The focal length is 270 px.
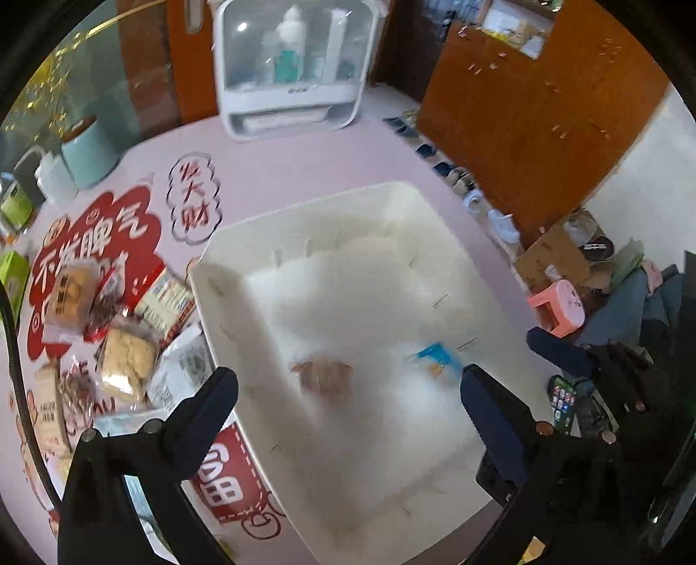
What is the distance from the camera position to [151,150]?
374mm

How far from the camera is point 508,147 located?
124.6 centimetres

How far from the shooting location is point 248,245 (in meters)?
0.245

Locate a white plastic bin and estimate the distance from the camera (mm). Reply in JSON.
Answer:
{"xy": [305, 209], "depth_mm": 244}

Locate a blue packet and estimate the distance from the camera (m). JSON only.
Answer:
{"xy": [437, 358], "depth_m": 0.279}

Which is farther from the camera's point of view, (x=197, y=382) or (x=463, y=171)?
(x=463, y=171)

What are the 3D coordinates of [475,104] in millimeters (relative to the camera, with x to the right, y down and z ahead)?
(852, -1257, 1280)

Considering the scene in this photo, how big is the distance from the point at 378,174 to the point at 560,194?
1.384m

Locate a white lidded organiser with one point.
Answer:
[296, 65]

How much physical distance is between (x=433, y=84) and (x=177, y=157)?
1960mm

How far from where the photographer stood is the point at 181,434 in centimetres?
6.1

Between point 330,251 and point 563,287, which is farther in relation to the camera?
point 563,287

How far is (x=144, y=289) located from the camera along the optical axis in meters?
0.263

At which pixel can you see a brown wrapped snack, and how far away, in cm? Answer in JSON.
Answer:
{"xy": [324, 376], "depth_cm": 24.6}

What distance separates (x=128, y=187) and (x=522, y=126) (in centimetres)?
179.8

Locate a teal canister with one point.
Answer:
(87, 152)

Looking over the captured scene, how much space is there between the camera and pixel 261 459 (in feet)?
0.479

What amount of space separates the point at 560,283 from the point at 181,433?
144.6 centimetres

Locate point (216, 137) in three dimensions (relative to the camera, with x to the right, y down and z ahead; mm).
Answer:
(-245, -298, 402)

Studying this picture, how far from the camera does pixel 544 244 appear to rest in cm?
112.4

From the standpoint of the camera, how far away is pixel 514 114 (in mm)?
1085

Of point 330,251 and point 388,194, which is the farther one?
point 330,251
